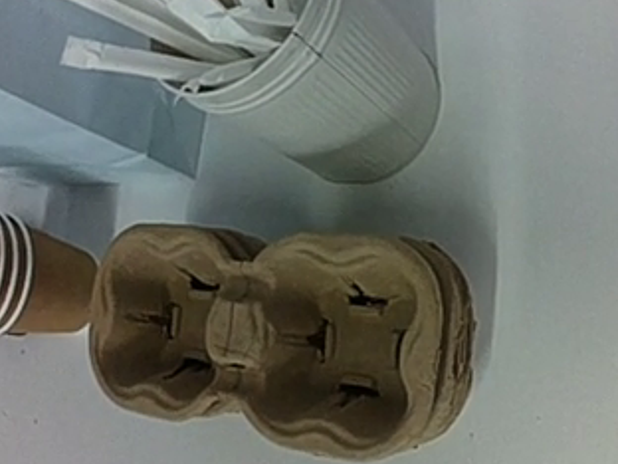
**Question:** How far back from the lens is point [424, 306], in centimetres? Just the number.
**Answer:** 29.4

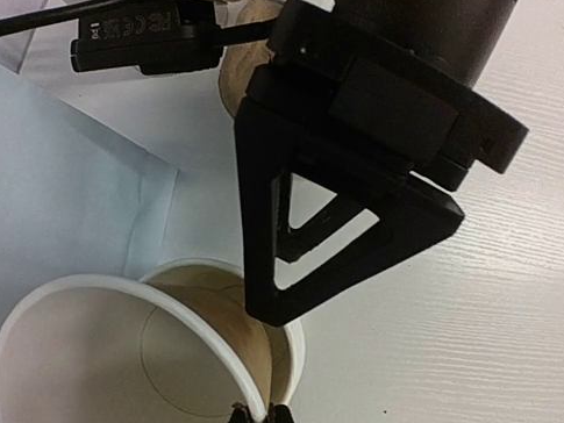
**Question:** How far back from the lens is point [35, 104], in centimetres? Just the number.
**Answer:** 14.8

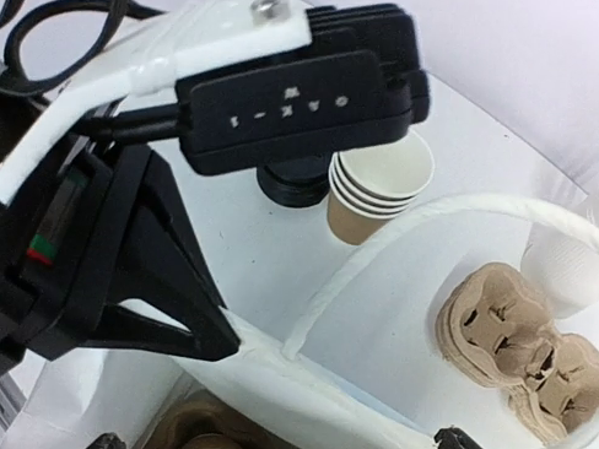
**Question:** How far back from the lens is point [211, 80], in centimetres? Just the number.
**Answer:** 7.2

